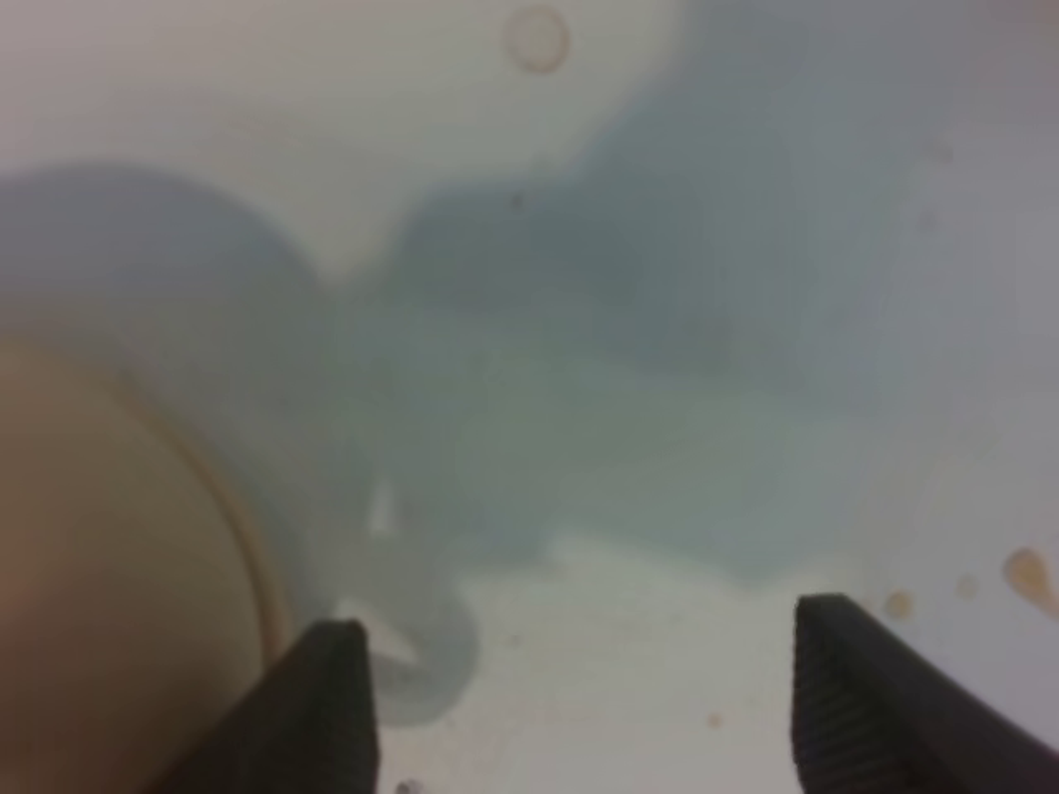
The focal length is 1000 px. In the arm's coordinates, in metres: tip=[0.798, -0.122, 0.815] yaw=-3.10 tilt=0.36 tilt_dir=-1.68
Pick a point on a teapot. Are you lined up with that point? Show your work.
Teapot: pixel (100, 564)
Going straight down, the gripper lands at: (522, 563)
Offset right in the picture ≈ -0.064 m
Offset up in the picture ≈ 0.003 m
Picture right, in the arm's axes = (cos(yaw), sin(yaw)) = (cos(-3.10), sin(-3.10)) = (-0.999, -0.042)
Picture up, in the arm's axes = (-sin(yaw), cos(yaw)) = (0.042, -0.999)
Move = offset right * picture right + offset up * picture up = -0.064 * (-0.999, -0.042) + 0.003 * (0.042, -0.999) = (0.064, 0.000) m
Goal = tip + move = (0.798, -0.122) + (0.064, 0.000) = (0.862, -0.122) m
Length of the move = sqrt(0.064^2 + 0.000^2) = 0.064 m
Lined up (within 0.02 m)? 0.064 >= 0.02, so no
